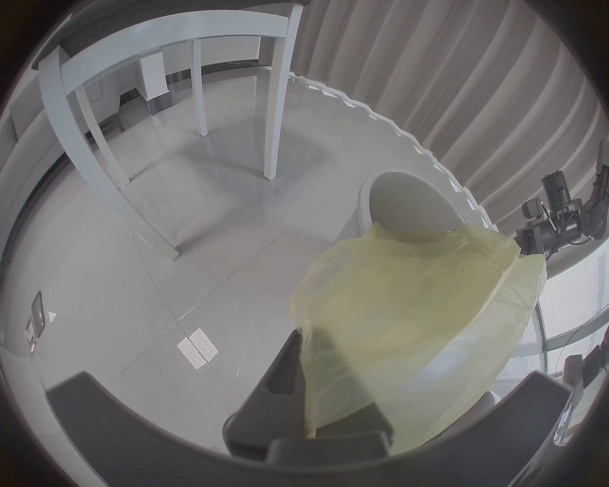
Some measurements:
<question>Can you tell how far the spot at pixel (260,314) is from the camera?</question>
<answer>30.8 cm</answer>
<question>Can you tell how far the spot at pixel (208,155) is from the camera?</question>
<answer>45.9 cm</answer>
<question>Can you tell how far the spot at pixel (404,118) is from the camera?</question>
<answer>85.7 cm</answer>
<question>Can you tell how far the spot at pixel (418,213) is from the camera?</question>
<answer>26.1 cm</answer>
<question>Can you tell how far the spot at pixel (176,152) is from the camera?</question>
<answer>43.9 cm</answer>
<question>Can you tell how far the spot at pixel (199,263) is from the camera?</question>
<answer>32.0 cm</answer>
